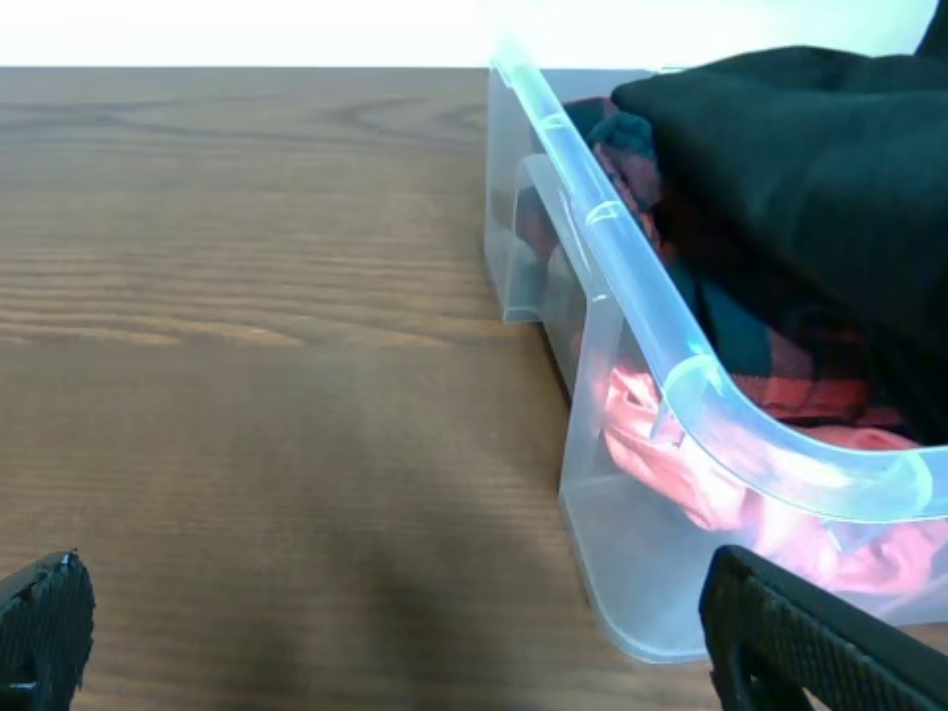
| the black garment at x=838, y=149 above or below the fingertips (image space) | above |
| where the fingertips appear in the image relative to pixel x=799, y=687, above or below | above |
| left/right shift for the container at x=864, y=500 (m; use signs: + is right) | +0.084 |
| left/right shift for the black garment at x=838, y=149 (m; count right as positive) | +0.120 |
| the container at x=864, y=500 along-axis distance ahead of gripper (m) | 0.018 |
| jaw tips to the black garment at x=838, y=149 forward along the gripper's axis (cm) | 10.3 |
